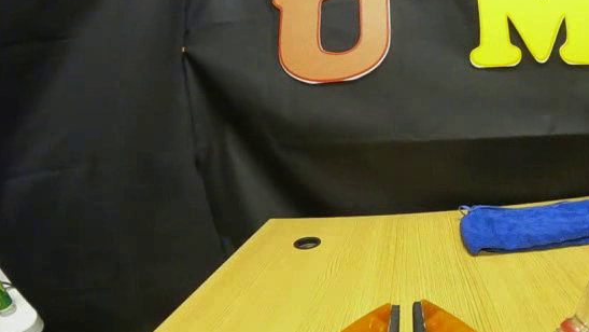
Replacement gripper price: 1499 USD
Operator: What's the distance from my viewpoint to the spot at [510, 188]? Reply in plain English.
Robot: The range from the camera to the spot at [510, 188] is 60.8cm.
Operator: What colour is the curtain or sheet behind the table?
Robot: It is black.
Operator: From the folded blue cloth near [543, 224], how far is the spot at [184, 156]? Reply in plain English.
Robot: The direct distance between the folded blue cloth near [543, 224] and the spot at [184, 156] works out to 79.2cm.
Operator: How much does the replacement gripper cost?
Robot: 1499 USD
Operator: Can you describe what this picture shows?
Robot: A gripper's orange fingertips point over a wooden table with a blue cloth on it, in front of a dark backdrop with large colourful letters.
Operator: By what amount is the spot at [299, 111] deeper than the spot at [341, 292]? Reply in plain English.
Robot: Relative to the spot at [341, 292], the spot at [299, 111] is further back by 31.9cm.
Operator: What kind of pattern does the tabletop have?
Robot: The tabletop has a light wood-grain pattern.
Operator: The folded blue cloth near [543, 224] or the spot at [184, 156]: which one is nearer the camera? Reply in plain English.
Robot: Of the spot at [184, 156] and the folded blue cloth near [543, 224], the one nearer the lens is the folded blue cloth near [543, 224].
